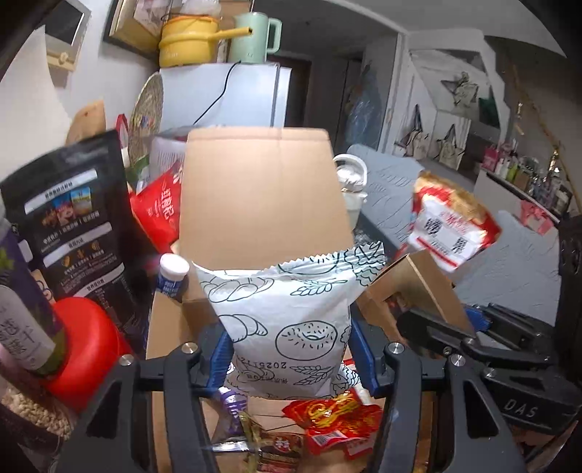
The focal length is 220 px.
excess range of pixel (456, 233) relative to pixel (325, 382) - 17.3 centimetres
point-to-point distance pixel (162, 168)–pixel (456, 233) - 52.0 centimetres
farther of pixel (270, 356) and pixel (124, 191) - pixel (124, 191)
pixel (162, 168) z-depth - 35.1 centimetres
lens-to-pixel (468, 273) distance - 54.8 centimetres
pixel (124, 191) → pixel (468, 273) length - 84.0 centimetres
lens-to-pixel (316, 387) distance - 10.5 centimetres
